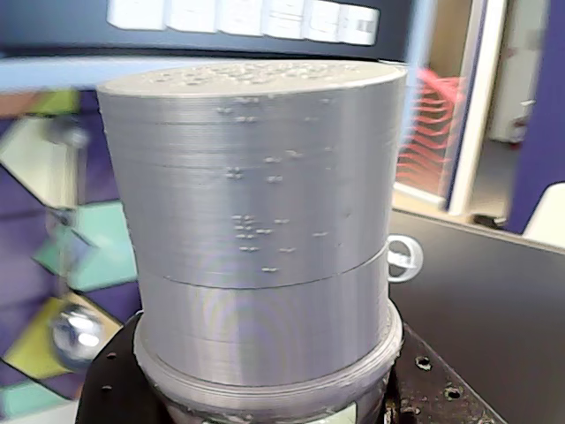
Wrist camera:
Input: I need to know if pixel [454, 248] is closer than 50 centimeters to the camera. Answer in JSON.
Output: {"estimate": false}
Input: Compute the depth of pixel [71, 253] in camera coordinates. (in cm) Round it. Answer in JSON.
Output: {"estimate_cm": 32}
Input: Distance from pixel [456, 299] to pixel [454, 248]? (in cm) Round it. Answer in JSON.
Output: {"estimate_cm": 6}
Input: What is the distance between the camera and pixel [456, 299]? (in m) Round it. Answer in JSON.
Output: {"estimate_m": 0.66}
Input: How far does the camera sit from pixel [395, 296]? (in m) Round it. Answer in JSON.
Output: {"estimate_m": 0.69}
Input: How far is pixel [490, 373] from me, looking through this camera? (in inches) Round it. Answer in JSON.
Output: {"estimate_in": 25}
